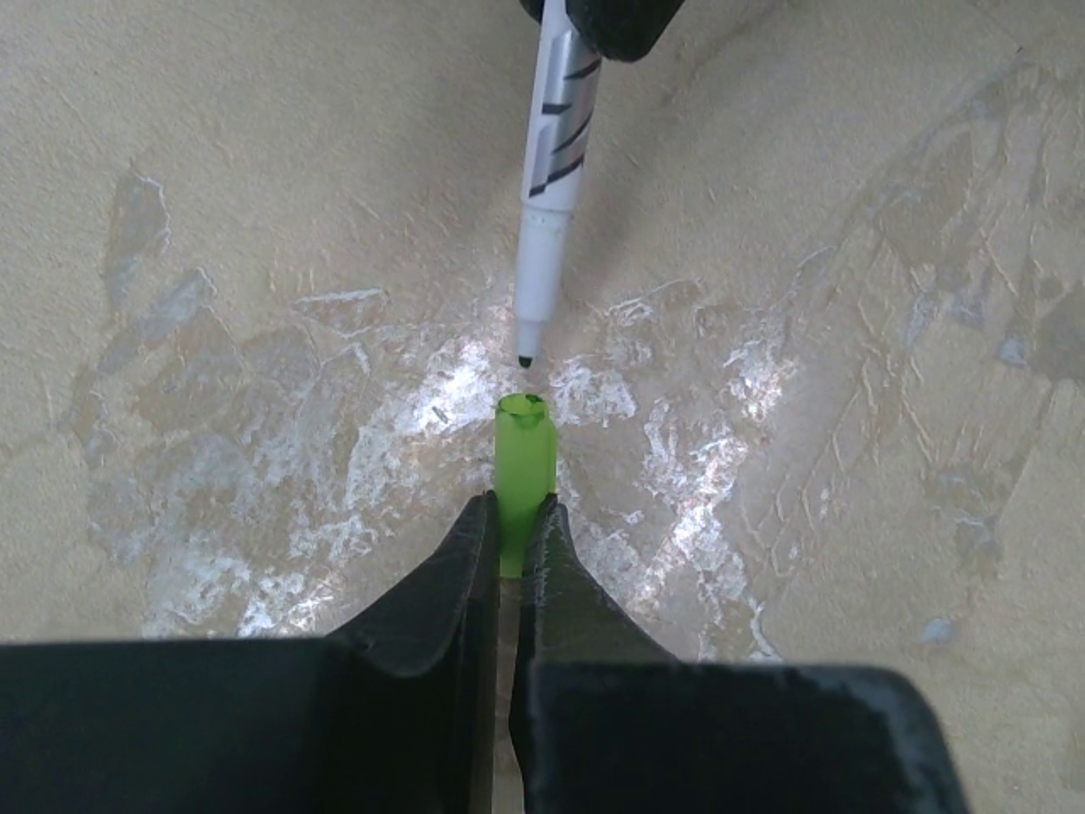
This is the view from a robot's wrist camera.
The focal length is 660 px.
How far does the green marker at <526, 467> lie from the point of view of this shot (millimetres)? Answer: 136 mm
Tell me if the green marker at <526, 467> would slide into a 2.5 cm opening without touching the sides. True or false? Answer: true
